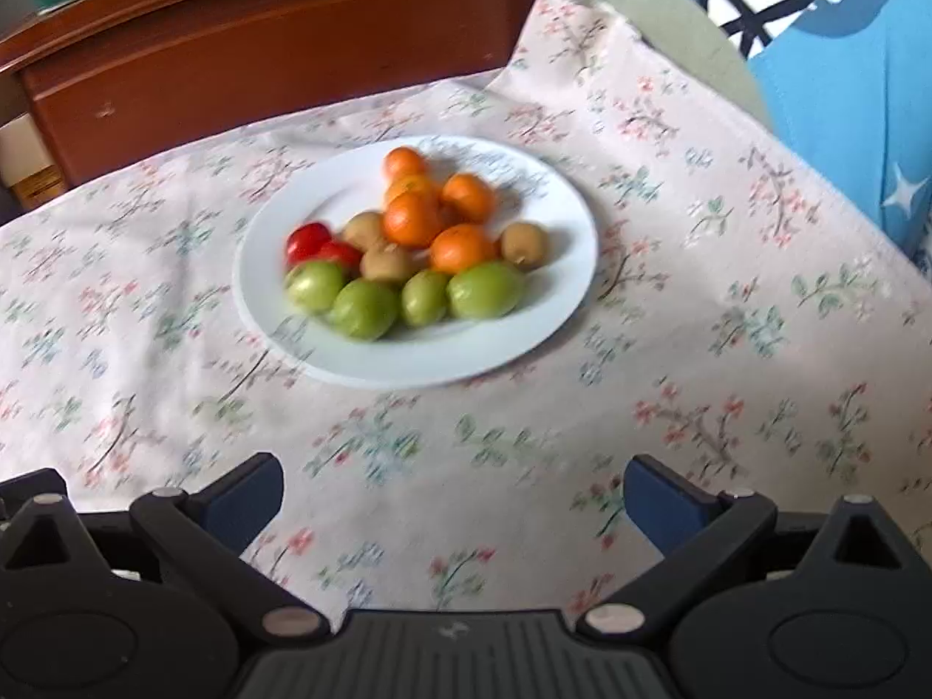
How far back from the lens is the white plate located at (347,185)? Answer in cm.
35.5
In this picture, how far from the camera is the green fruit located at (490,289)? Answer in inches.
10.3
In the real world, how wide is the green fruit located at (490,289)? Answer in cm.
3.7
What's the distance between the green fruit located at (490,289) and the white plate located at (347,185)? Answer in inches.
5.9
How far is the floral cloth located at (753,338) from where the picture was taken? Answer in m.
0.262
